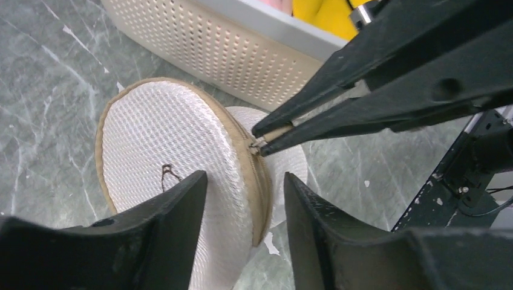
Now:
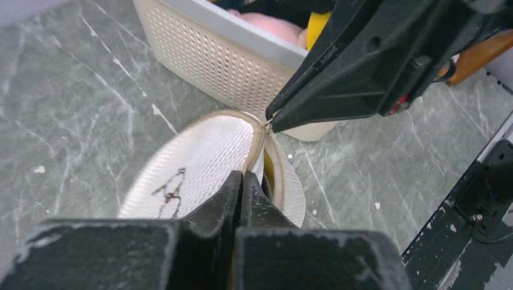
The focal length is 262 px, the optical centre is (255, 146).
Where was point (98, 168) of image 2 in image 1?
[59, 160]
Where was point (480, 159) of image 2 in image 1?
[467, 130]
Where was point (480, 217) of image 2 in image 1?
[466, 189]
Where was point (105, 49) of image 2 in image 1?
[51, 15]
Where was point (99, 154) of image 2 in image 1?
[58, 143]
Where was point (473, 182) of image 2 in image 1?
[461, 154]
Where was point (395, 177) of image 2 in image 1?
[384, 152]
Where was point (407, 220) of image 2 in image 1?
[396, 197]
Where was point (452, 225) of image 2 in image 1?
[438, 198]
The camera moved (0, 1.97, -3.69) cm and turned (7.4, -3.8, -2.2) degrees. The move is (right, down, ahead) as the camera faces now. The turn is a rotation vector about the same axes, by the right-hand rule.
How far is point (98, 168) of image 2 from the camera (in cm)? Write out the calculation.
Same point in image 1: (59, 160)
Lens distortion: small
Without the rotation = (59, 160) rotated by (-7.4, 3.8, 2.2) degrees = (82, 186)
Parallax in y = 186 − 168 = 18 px
Pixels from centre = 186 − 146 = 40 px
Depth = (focal length × move down − pixels from centre × move ahead) ÷ parallax = (262 × 1.97 − 40 × (-3.69)) ÷ 18 = (516.14 − (-147.6)) ÷ 18 = 663.74 ÷ 18 = 36.9 cm
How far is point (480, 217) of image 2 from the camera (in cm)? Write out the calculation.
Same point in image 1: (466, 189)
Lens distortion: small
Without the rotation = (466, 189) rotated by (-7.4, 3.8, 2.2) degrees = (502, 238)
Parallax in x = 502 − 480 = 22 px
Pixels from centre = 502 − 255 = 247 px
Depth = (focal length × move right − pixels from centre × move ahead) ÷ parallax = (262 × 0 − 247 × (-3.69)) ÷ 22 = (0 − (-911.43)) ÷ 22 = 911.43 ÷ 22 = 41.4 cm
